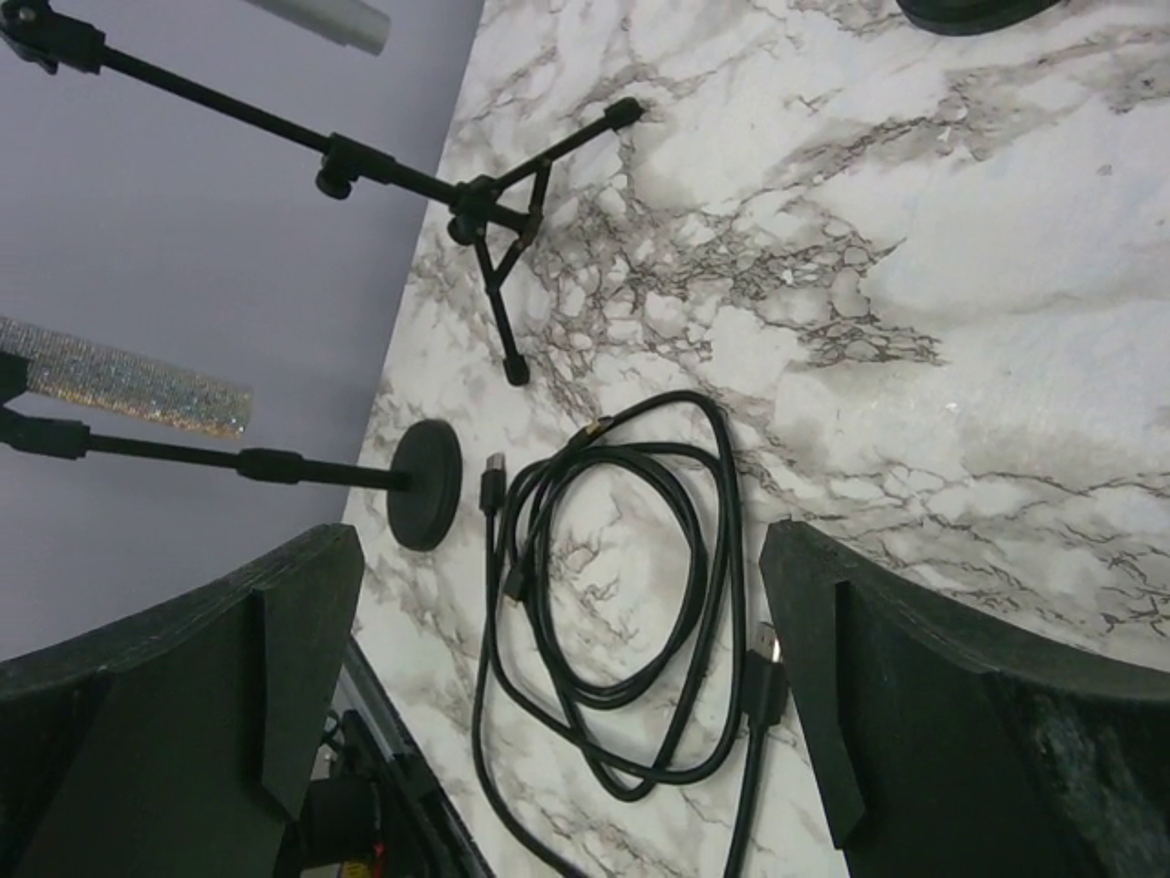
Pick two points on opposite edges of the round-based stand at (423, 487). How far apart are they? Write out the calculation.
True span ≈ 10.5 cm
Endpoints: (413, 549), (435, 421)
Span in the image = √((435 - 413)² + (549 - 421)²) = 130 px
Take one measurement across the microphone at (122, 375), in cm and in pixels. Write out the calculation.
True span ≈ 3.8 cm
Endpoints: (112, 411), (129, 353)
Span in the image = √((129 - 112)² + (411 - 353)²) = 60 px
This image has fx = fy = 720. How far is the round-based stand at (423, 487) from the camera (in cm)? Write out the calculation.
Distance = focal length × true span / span in the image = 720 × 10.5 / 130 = 58.2 cm
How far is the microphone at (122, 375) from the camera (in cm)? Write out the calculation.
Distance = focal length × true span / span in the image = 720 × 3.8 / 60 = 45.6 cm
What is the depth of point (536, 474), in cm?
46.4
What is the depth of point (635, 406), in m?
0.407
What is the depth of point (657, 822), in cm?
35.6
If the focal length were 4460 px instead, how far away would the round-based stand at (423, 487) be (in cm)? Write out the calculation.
Distance = focal length × true span / span in the image = 4460 × 10.5 / 130 = 360.2 cm
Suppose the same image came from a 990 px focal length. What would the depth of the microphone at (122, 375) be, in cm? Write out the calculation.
Distance = focal length × true span / span in the image = 990 × 3.8 / 60 = 62.7 cm
